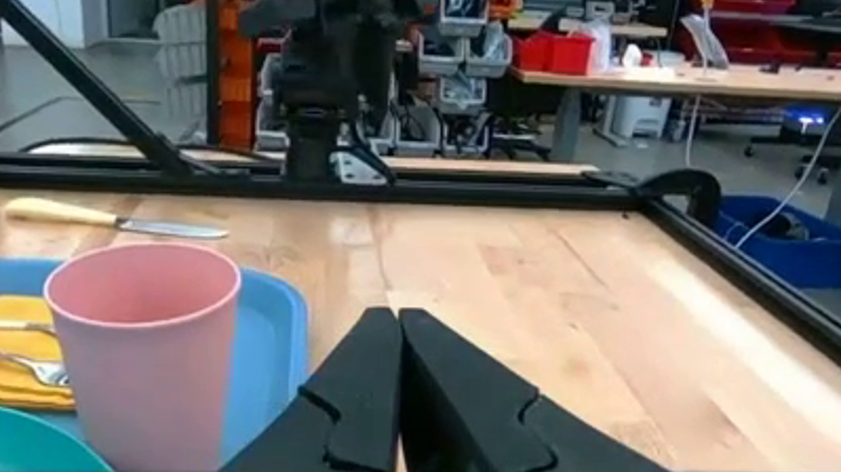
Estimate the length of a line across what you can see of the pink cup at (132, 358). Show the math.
Real size ≈ 6.5 cm
Opposite edges: (64, 358), (230, 358)
Apparent size = 230 − 64 = 166 px
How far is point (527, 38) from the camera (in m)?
2.22
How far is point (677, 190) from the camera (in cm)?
69.9
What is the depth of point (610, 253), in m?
0.60
